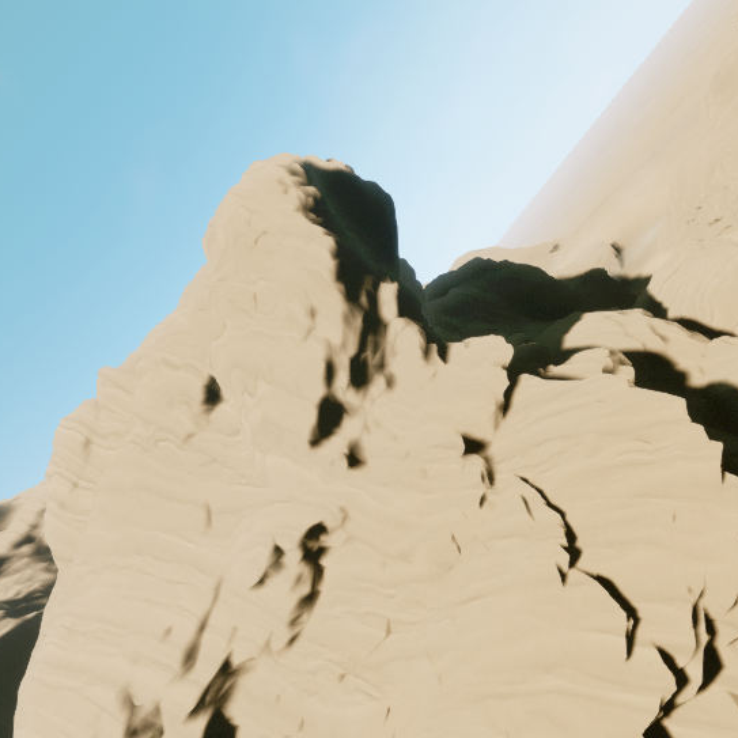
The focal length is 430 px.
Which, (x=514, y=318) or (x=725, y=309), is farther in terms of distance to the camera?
(x=514, y=318)

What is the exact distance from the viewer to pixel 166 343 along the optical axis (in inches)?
1206

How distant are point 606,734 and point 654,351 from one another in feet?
70.6

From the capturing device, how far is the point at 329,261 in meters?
23.0

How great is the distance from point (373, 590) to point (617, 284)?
202 ft

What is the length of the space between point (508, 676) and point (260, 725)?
1563cm

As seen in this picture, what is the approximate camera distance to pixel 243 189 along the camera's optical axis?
26.5 meters

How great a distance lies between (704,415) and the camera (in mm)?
24143

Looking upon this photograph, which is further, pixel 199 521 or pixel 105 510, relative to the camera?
pixel 105 510

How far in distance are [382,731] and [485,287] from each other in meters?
43.5

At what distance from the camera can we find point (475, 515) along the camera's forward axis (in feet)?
64.0

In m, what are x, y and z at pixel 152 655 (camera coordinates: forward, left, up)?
(23.60, 11.28, -15.04)

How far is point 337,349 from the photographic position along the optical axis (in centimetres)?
2323

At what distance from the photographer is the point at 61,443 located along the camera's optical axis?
34860mm

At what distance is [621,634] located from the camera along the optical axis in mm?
13850

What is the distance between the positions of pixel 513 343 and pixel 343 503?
614 inches

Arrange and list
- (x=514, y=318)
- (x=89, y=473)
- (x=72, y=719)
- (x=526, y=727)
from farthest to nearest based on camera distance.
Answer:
1. (x=514, y=318)
2. (x=89, y=473)
3. (x=72, y=719)
4. (x=526, y=727)

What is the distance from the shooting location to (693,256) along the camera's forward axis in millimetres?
37949

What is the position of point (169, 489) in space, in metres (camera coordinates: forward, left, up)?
(29.32, 12.99, -7.89)

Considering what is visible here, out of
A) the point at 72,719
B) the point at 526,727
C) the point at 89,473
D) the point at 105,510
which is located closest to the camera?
the point at 526,727

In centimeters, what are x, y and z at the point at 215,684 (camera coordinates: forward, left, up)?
(2341, 800, -1654)

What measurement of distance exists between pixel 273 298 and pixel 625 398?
18.1 meters

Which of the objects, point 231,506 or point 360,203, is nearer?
point 231,506
